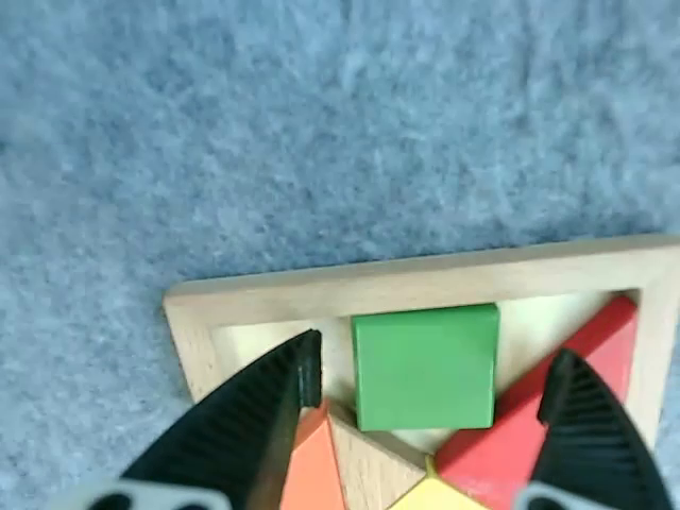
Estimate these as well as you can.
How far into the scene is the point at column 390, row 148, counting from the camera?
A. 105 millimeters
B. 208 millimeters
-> A
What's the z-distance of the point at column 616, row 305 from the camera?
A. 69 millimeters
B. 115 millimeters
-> B
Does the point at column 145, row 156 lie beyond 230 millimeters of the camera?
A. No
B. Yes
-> A
